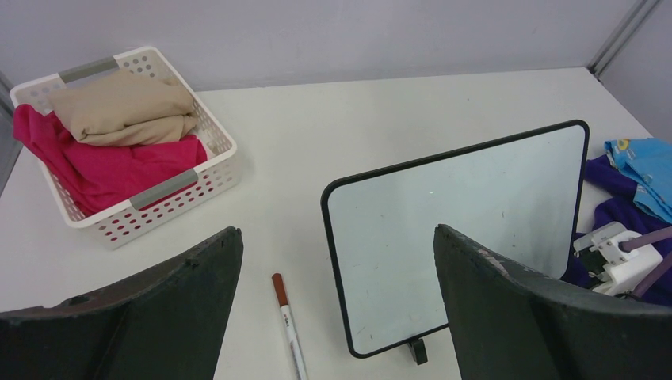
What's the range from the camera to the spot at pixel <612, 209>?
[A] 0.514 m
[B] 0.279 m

A

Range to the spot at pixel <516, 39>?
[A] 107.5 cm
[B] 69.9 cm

B

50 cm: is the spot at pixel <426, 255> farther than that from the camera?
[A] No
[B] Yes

A

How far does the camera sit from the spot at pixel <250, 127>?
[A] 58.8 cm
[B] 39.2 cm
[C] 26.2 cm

A

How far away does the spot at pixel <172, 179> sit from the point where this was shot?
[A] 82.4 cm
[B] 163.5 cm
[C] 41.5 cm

C

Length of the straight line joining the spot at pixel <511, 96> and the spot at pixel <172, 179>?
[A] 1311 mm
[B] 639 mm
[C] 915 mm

B

